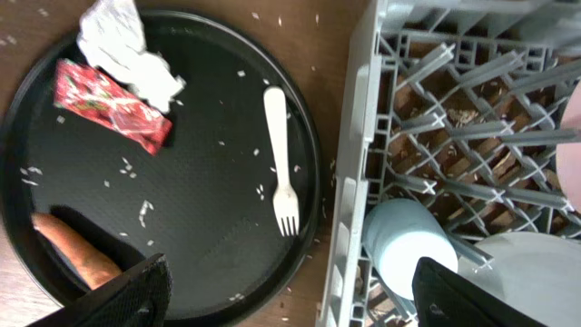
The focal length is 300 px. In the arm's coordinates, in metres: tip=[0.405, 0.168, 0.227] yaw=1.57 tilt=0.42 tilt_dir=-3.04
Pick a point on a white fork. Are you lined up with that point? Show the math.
White fork: pixel (285, 201)
Spot straight below the gripper: (298, 192)
Error right in the picture: about -0.014 m
Error up in the picture: about -0.008 m
Picture right, in the arm's axes = (cos(yaw), sin(yaw)) = (cos(1.57), sin(1.57)) = (0.001, 1.000)
Picture up, in the arm's axes = (-sin(yaw), cos(yaw)) = (-1.000, 0.001)
Move = error right * picture right + error up * picture up = -0.014 * (0.001, 1.000) + (-0.008) * (-1.000, 0.001) = (0.008, -0.014) m
Target = tip + move = (0.405, 0.168) + (0.008, -0.014) = (0.413, 0.154) m
Length of the move = sqrt(0.008^2 + (-0.014)^2) = 0.016 m
Lined up (within 0.02 m)? 0.016 < 0.02, so yes
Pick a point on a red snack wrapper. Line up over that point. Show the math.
Red snack wrapper: pixel (89, 94)
Spot straight below the gripper: (298, 192)
Error right in the picture: about -0.232 m
Error up in the picture: about 0.106 m
Picture right, in the arm's axes = (cos(yaw), sin(yaw)) = (cos(1.57), sin(1.57)) = (0.001, 1.000)
Picture up, in the arm's axes = (-sin(yaw), cos(yaw)) = (-1.000, 0.001)
Move = error right * picture right + error up * picture up = -0.232 * (0.001, 1.000) + 0.106 * (-1.000, 0.001) = (-0.106, -0.232) m
Target = tip + move = (0.405, 0.168) + (-0.106, -0.232) = (0.299, -0.064) m
Length of the move = sqrt((-0.106)^2 + (-0.232)^2) = 0.255 m
Lined up before moving (within 0.02 m)? 0.255 >= 0.02, so no
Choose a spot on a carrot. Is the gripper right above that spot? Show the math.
Carrot: pixel (97, 269)
Spot straight below the gripper: (298, 192)
Error right in the picture: about -0.215 m
Error up in the picture: about -0.083 m
Picture right, in the arm's axes = (cos(yaw), sin(yaw)) = (cos(1.57), sin(1.57)) = (0.001, 1.000)
Picture up, in the arm's axes = (-sin(yaw), cos(yaw)) = (-1.000, 0.001)
Move = error right * picture right + error up * picture up = -0.215 * (0.001, 1.000) + (-0.083) * (-1.000, 0.001) = (0.083, -0.215) m
Target = tip + move = (0.405, 0.168) + (0.083, -0.215) = (0.488, -0.047) m
Length of the move = sqrt(0.083^2 + (-0.215)^2) = 0.230 m
Lined up (within 0.02 m)? 0.230 >= 0.02, so no
